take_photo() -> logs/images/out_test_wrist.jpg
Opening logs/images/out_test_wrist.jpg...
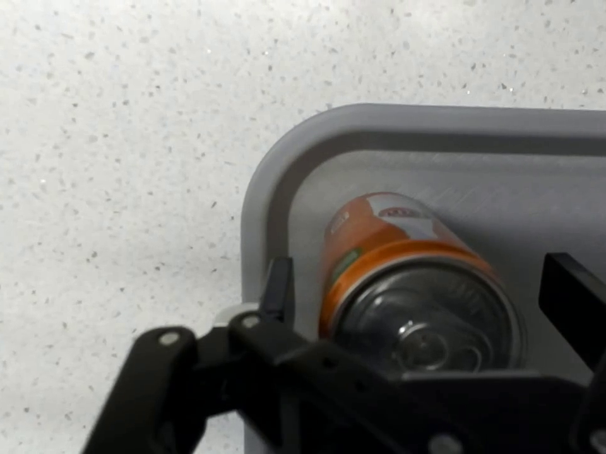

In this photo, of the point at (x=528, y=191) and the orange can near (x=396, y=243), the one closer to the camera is the orange can near (x=396, y=243).
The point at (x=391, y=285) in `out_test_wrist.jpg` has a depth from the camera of 12.1 cm.
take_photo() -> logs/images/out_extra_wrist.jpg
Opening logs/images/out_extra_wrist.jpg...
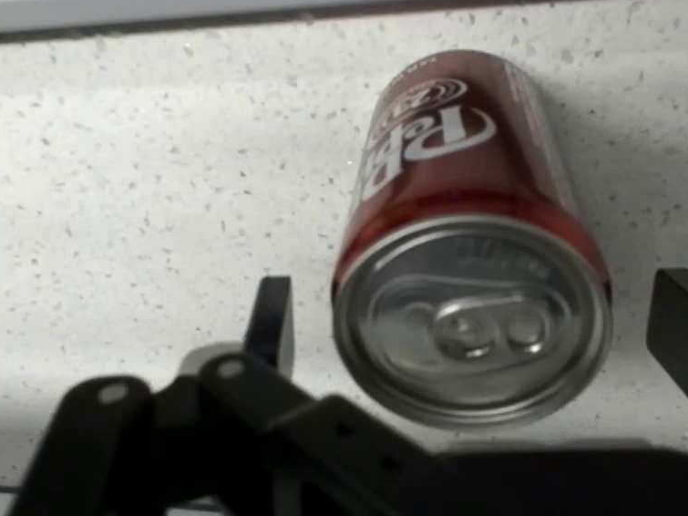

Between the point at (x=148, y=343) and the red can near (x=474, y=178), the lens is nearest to the red can near (x=474, y=178).
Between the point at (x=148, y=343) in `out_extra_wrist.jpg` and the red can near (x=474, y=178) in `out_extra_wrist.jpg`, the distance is 20.2 cm.
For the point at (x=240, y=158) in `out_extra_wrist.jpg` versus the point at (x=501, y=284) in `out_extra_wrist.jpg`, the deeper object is the point at (x=240, y=158) in `out_extra_wrist.jpg`.
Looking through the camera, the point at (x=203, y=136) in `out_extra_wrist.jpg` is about 23.1 cm away.
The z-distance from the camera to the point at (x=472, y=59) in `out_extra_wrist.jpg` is 19.1 cm.
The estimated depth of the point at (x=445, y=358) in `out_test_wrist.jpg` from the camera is 12.1 cm.
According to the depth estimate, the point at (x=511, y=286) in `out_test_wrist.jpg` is 22.4 cm from the camera.
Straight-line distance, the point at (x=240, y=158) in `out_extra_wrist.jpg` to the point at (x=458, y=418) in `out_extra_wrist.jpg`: 13.1 cm.
